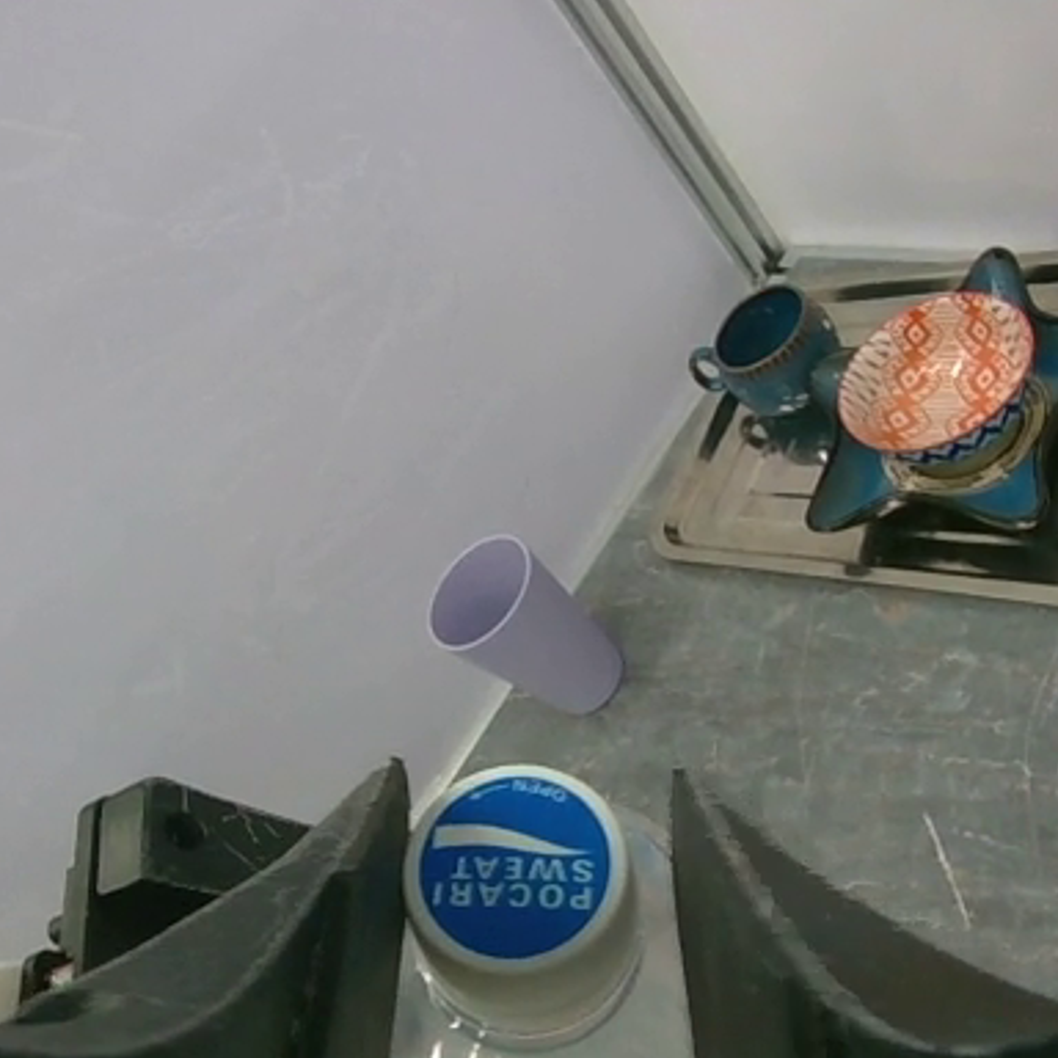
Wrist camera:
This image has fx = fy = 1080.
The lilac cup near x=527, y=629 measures 7.7 centimetres across.
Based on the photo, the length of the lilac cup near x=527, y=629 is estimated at 14.3 centimetres.
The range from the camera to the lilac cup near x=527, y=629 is 69.1 centimetres.
